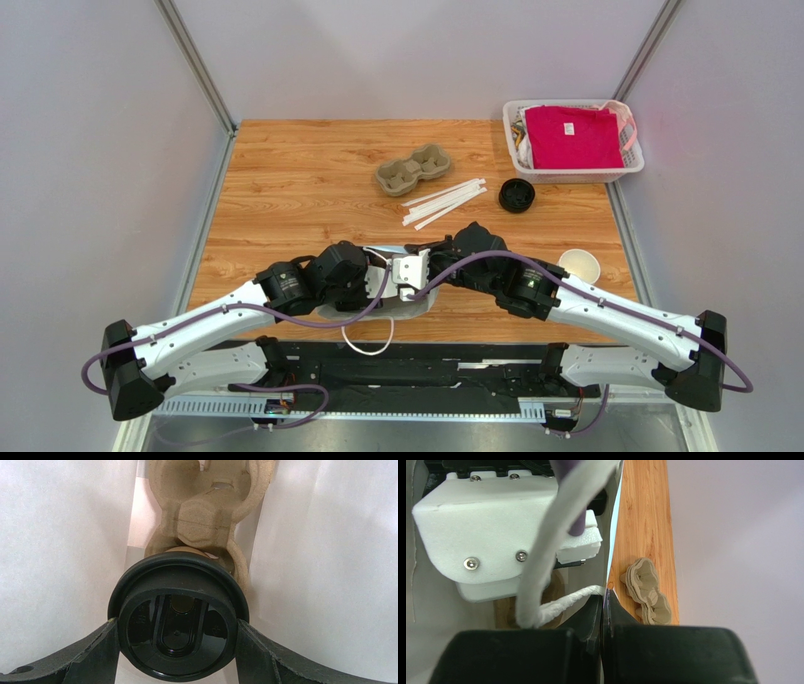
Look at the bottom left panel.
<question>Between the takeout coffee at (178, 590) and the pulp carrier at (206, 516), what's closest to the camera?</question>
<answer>the takeout coffee</answer>
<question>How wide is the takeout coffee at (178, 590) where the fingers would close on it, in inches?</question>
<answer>3.0 in</answer>
